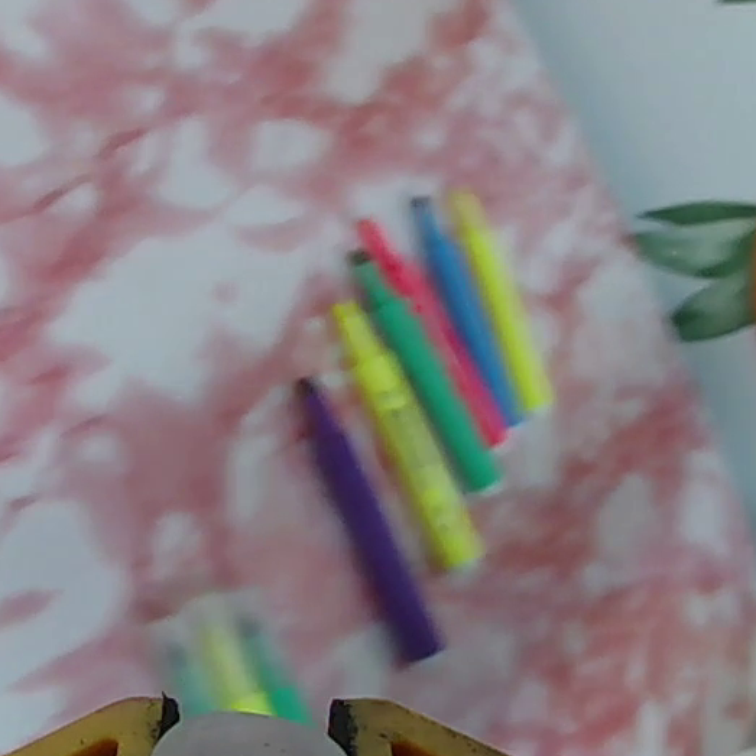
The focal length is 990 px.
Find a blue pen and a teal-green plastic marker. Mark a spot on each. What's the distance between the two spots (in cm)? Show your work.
Blue pen: at (441, 255), depth ≈ 44.7 cm
Teal-green plastic marker: at (396, 321), depth ≈ 40.5 cm
Gap in the image plane ≈ 3.9 cm
Depth gap = 44.7 − 40.5 = 4.2 cm
Total distance = √(gap in the image plane² + depth gap²) = √(3.9² + 4.2²) = 5.7 cm
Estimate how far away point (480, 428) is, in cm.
41.8
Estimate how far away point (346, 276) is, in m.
0.411
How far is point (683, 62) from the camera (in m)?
0.619
